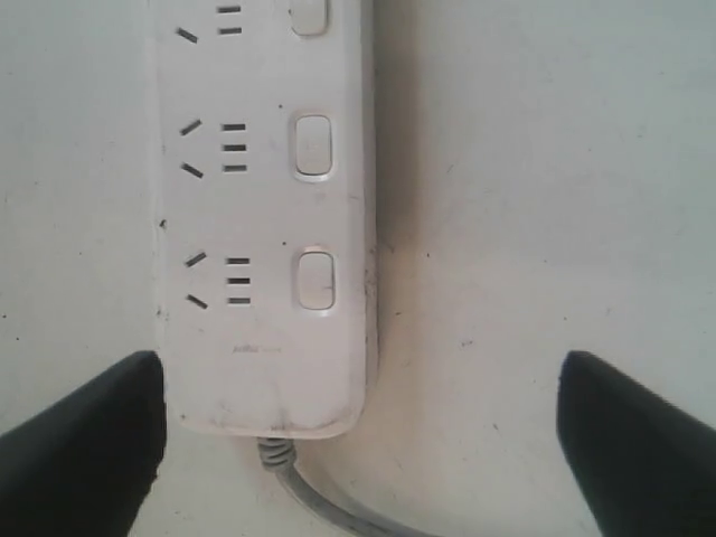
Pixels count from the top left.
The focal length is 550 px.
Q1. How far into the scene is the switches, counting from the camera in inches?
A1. about 6.4 in

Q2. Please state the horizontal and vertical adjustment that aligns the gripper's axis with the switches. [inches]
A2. left: 0.5 in; up: 0.2 in

